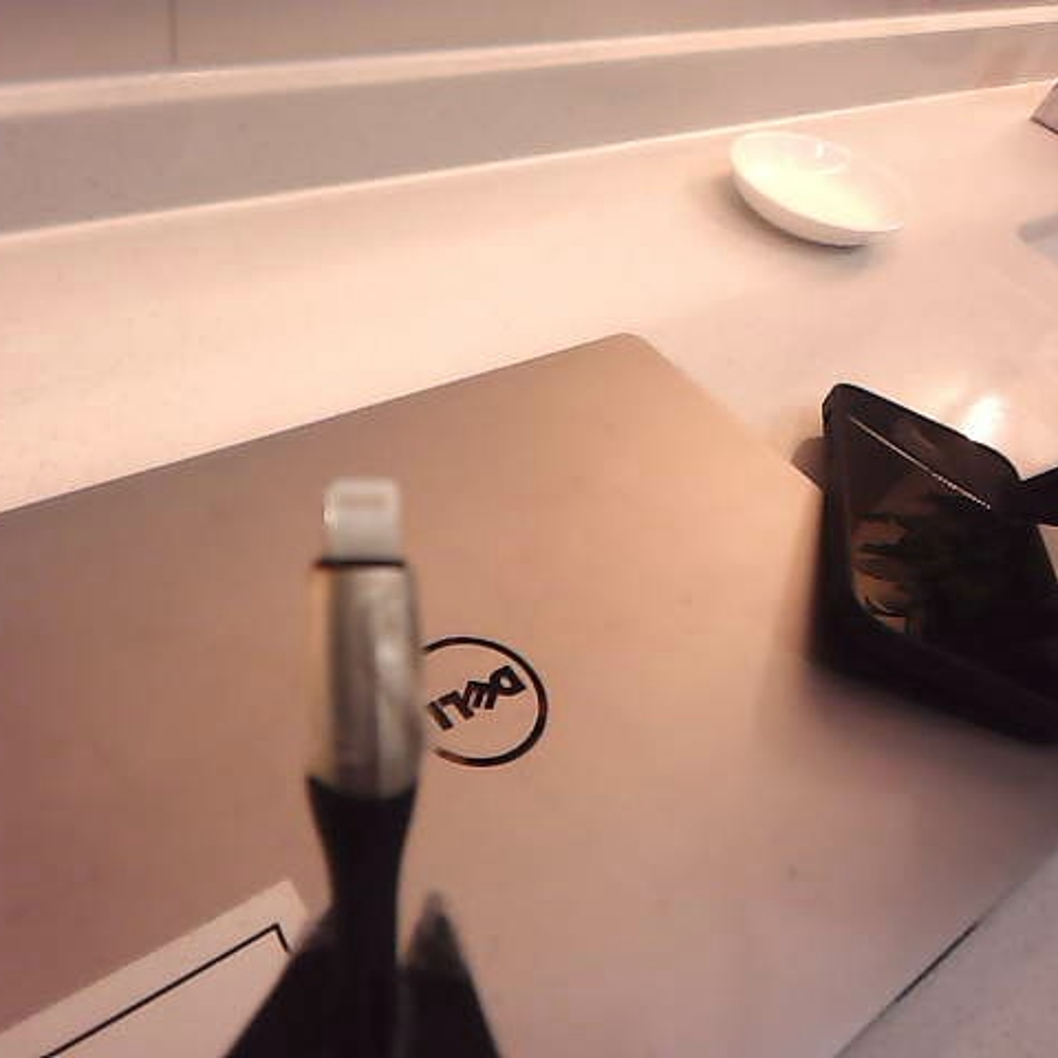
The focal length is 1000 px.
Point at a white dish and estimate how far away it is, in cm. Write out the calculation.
Location: (816, 186)
Endpoints: (731, 169), (896, 210)
Size in pixels = √((896 - 731)² + (210 - 169)²) = 170 px
Physical size ≈ 9.7 cm
Distance from the camera = focal length × physical size / size in pixels = 1000 × 9.7 / 170 = 57.1 cm
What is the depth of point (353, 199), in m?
0.469
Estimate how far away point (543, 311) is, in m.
0.435
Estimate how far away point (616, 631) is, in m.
0.288
